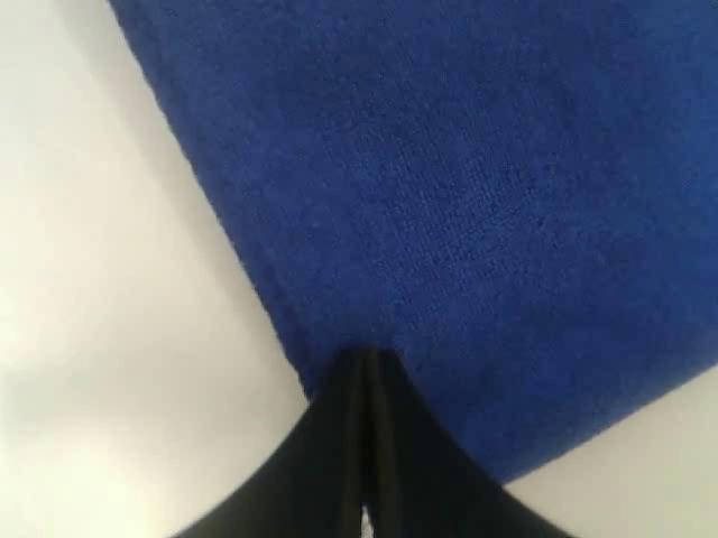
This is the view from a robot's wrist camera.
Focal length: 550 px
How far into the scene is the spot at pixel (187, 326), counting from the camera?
Somewhere near 11.1 centimeters.

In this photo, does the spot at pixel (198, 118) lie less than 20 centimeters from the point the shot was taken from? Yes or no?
Yes

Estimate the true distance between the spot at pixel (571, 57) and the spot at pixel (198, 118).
Roughly 8.2 centimeters in a straight line.

